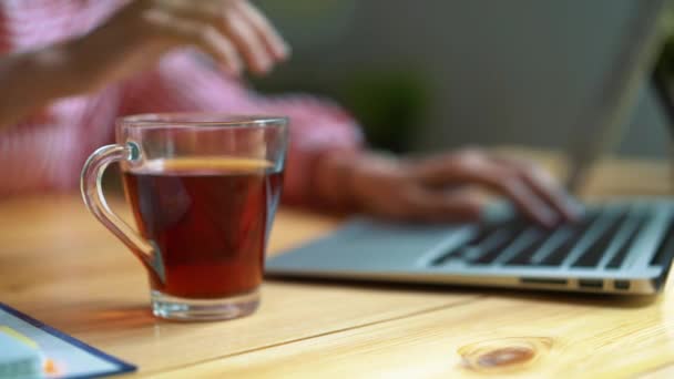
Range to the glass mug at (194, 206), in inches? 25.0
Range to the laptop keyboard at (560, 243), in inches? 30.9
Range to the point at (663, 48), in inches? 42.2
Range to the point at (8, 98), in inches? 29.5
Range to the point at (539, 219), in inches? 35.4
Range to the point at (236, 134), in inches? 25.4
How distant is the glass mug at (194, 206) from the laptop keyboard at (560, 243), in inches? 10.4
